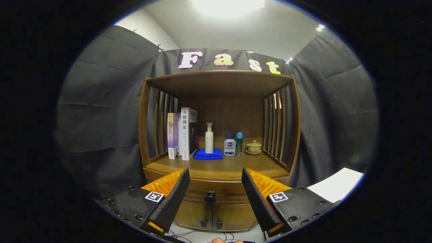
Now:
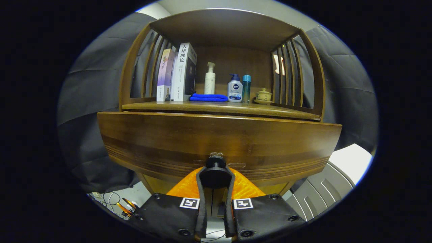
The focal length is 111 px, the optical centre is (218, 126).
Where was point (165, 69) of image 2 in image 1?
[172, 134]
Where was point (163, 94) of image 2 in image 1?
[173, 154]
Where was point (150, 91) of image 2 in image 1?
[163, 148]
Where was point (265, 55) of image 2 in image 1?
[258, 103]
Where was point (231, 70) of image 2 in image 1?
[227, 121]
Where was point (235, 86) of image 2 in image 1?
[229, 144]
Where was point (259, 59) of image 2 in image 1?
[251, 108]
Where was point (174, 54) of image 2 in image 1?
[177, 117]
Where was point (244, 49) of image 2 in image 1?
[239, 98]
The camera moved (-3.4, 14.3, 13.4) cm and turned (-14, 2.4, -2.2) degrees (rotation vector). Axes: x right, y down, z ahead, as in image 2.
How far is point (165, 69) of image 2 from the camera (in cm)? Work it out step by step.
Match in image 1: (172, 134)
Lens distortion: too large to triangulate
Estimated depth ≈ 29.3 cm
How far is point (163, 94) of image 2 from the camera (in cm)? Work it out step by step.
Match in image 1: (173, 154)
Lens distortion: too large to triangulate
Estimated depth ≈ 32.2 cm
